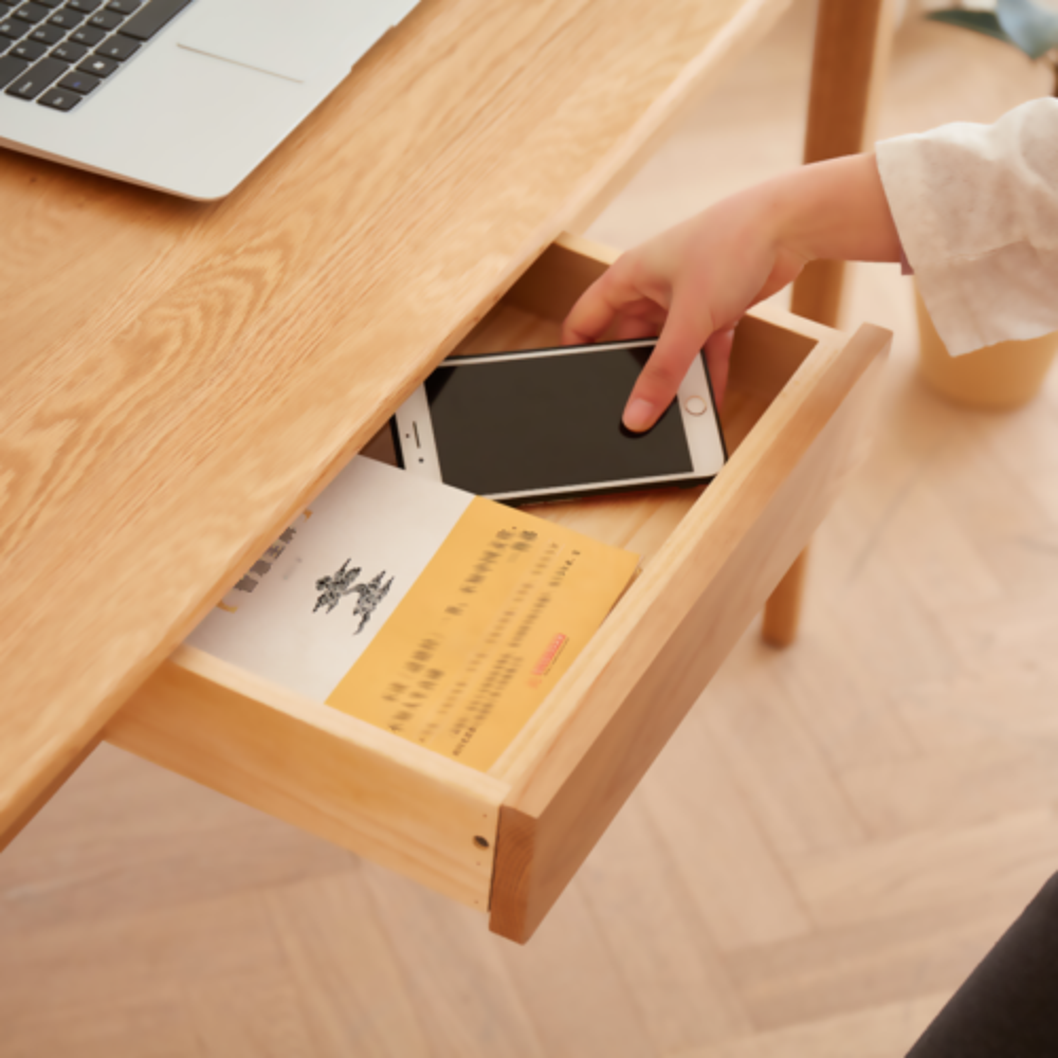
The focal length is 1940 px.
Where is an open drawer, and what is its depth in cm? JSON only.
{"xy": [608, 682], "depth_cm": 74.1}
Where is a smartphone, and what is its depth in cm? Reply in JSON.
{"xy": [557, 424], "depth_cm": 87.1}
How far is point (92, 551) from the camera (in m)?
0.720
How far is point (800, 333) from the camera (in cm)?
86.1
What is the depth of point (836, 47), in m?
1.052
